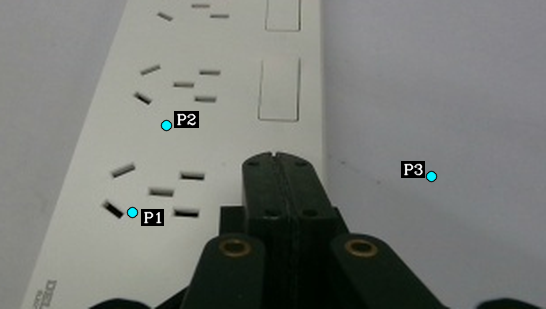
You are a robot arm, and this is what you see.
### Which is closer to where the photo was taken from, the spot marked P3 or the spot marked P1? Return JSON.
{"answer": "spot marked P1"}

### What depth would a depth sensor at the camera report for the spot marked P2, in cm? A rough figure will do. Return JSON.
{"answer_cm": 13}

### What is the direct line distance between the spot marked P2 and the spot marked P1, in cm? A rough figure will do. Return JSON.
{"answer_cm": 3}

